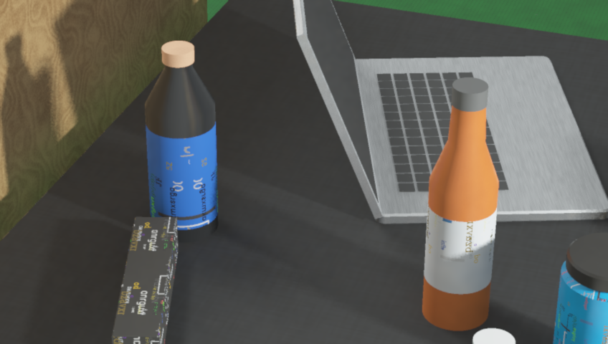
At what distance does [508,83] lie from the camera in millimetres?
1778

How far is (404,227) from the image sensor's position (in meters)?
1.53

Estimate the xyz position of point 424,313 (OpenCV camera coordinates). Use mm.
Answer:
(109, 128, 1402)

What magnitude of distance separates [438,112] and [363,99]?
87 mm

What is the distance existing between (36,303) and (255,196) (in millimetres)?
273

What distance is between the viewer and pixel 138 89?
191.1 centimetres

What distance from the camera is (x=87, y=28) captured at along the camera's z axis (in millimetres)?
1742

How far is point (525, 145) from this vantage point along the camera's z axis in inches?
65.12

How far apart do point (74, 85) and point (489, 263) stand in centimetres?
58.6

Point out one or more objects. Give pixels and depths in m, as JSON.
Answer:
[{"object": "laptop", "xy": [414, 121], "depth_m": 1.696}]

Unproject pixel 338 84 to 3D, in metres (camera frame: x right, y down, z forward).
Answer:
(0.035, -0.087, 1.554)

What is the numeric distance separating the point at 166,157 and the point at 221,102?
306mm

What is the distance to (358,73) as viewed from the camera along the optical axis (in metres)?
1.80

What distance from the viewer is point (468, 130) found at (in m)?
1.30

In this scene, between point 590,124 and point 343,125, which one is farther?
point 590,124

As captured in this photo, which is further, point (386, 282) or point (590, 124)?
point (590, 124)

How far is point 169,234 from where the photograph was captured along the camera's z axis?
4.759 feet

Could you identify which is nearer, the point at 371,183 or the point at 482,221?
the point at 482,221
